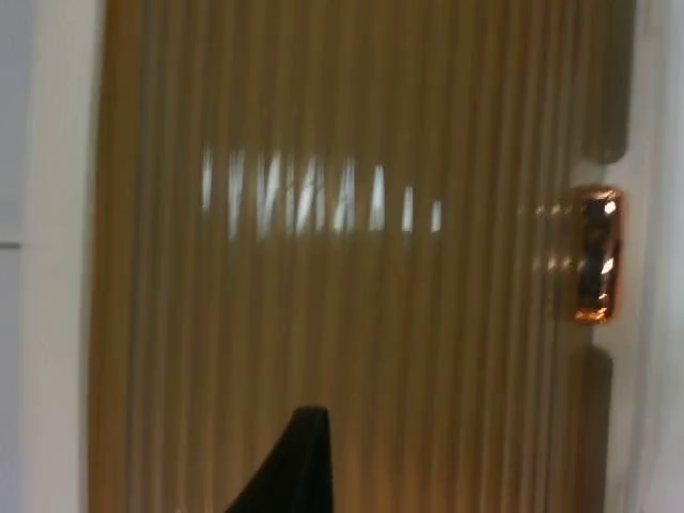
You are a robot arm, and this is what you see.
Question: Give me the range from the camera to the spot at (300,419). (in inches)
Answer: Approximately 5.3 in.

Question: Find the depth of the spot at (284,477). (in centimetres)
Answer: Depth: 11.8 cm.

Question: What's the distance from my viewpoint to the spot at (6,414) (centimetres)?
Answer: 47.7 cm.

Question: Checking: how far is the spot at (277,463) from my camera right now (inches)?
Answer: Approximately 4.9 in.

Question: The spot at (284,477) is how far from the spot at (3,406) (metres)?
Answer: My estimate is 0.434 m.

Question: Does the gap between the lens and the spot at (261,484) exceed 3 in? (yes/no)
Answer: Yes.

